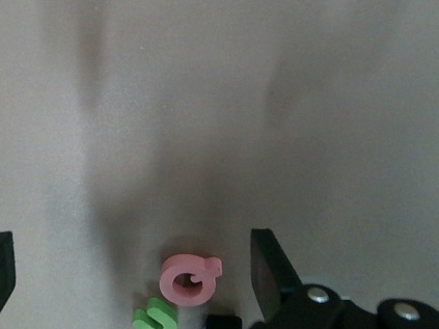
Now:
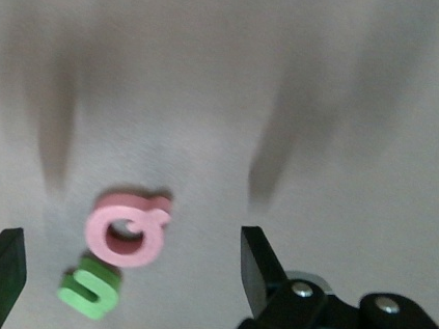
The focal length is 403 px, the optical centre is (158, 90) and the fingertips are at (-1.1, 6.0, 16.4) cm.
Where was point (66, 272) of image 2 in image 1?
[141, 308]
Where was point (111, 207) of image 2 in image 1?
[177, 263]
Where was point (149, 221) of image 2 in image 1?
[206, 274]
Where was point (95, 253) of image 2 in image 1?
[165, 296]
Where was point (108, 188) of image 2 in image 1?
[174, 247]
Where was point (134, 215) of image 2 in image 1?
[195, 270]
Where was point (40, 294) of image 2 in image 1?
[117, 323]
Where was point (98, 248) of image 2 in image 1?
[166, 292]
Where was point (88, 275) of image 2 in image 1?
[157, 311]
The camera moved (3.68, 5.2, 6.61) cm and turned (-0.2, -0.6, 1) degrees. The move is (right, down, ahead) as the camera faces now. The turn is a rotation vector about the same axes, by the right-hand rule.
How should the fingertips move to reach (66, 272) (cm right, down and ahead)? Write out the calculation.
Same point in image 1: (141, 308)
Lens distortion: small
Without the rotation = (141, 308) rotated by (0.2, 0.6, -1) degrees = (149, 306)
Shift in x = 149 − 66 = 83 px
Pixels from centre = 149 − 158 = -9 px
Depth = (focal length × move right − pixels from centre × move ahead) ÷ shift = (403 × 3.68 − (-9) × 6.61) ÷ 83 = (1483.04 − (-59.49)) ÷ 83 = 1542.53 ÷ 83 = 18.6 cm
Right of the camera = (x − centre x) × depth ÷ focal length = (66 − 158) × 18.6 ÷ 403 = -4.2 cm
Down from the camera = (y − centre y) × depth ÷ focal length = (272 − 90) × 18.6 ÷ 403 = 8.4 cm
From the fingertips = (right, down, depth) − fingertips = (-4.2, 8.4, 18.6) − (-1.1, 6.0, 16.4) = (-3.1, 2.4, 2.2) cm
Between the fingers? no
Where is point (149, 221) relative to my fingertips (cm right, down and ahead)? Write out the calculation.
Same point in image 1: (206, 274)
Lens distortion: small
Without the rotation = (206, 274) rotated by (0.2, 0.6, -1) degrees = (213, 272)
Shift in x = 213 − 149 = 64 px
Pixels from centre = 213 − 158 = 55 px
Depth = (focal length × move right − pixels from centre × move ahead) ÷ shift = (403 × 3.68 − 55 × 6.61) ÷ 64 = (1483.04 − 363.55) ÷ 64 = 1119.49 ÷ 64 = 17.5 cm
Right of the camera = (x − centre x) × depth ÷ focal length = (149 − 158) × 17.5 ÷ 403 = -0.4 cm
Down from the camera = (y − centre y) × depth ÷ focal length = (221 − 90) × 17.5 ÷ 403 = 5.7 cm
From the fingertips = (right, down, depth) − fingertips = (-0.4, 5.7, 17.5) − (-1.1, 6.0, 16.4) = (0.7, -0.3, 1.1) cm
Between the fingers? maybe
